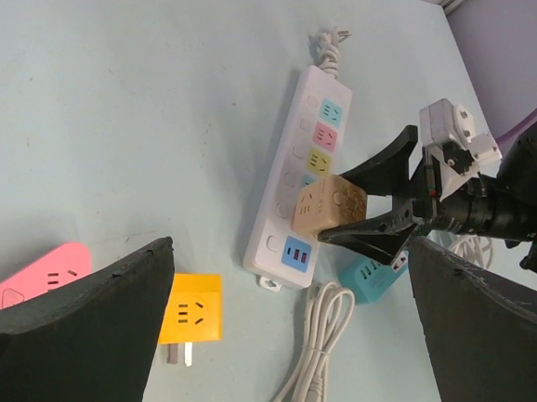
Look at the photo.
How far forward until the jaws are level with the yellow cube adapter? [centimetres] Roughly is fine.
6
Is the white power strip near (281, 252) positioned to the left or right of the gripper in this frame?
left
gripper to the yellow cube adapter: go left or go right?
left
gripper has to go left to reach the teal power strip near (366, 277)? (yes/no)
No
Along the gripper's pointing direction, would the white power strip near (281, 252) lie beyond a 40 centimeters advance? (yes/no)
No
